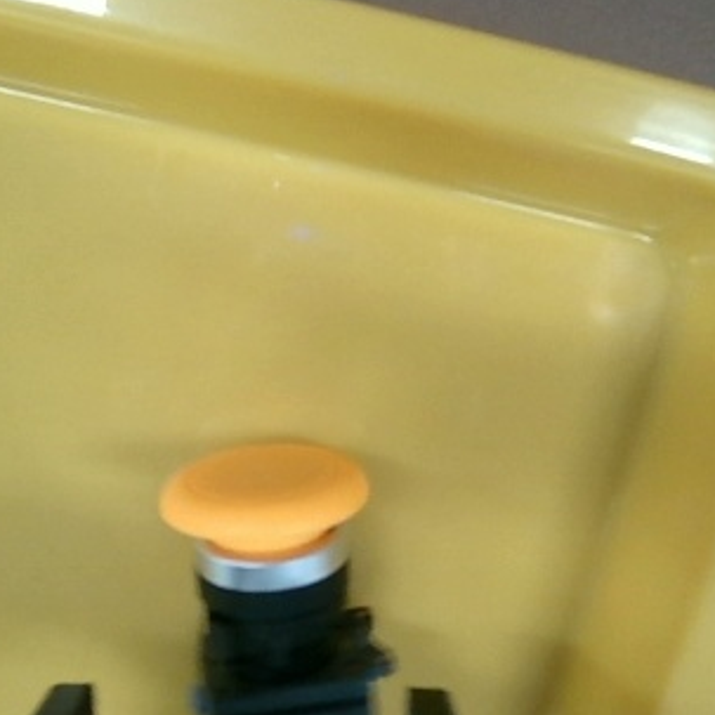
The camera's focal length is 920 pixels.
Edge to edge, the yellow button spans 4 centimetres.
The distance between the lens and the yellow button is 17 centimetres.
